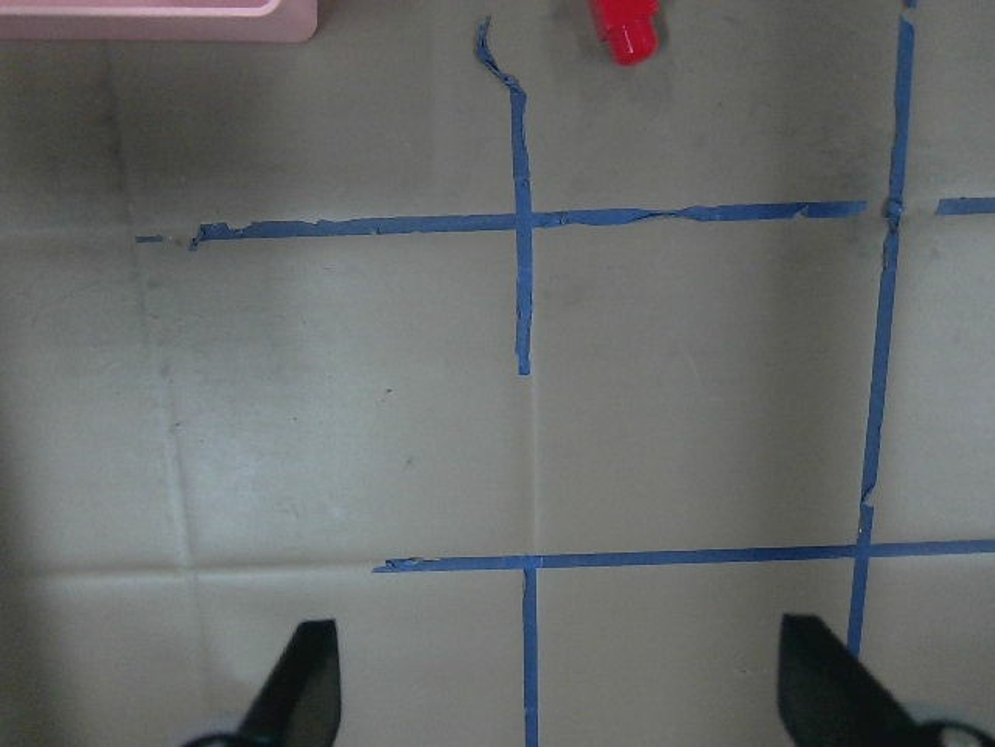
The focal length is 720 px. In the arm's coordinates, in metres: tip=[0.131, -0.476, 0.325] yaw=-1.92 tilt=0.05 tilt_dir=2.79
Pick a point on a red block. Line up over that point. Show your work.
Red block: at (624, 27)
Where the gripper would land: (519, 379)
Offset right in the image ≈ 0.062 m
Offset up in the image ≈ 0.209 m
Image right, in the arm's axes = (cos(yaw), sin(yaw)) = (cos(-1.92), sin(-1.92)) = (-0.342, -0.940)
Image up, in the arm's axes = (-sin(yaw), cos(yaw)) = (0.940, -0.342)
Move = offset right · image right + offset up · image up = 0.062 · (-0.342, -0.940) + 0.209 · (0.940, -0.342) = (0.175, -0.130) m
Target = tip + move = (0.131, -0.476) + (0.175, -0.130) = (0.306, -0.606) m
Length of the move = √(0.175² + (-0.130)²) = 0.218 m
Lined up before moving (within 0.02 m)? 0.218 ≥ 0.02, so no
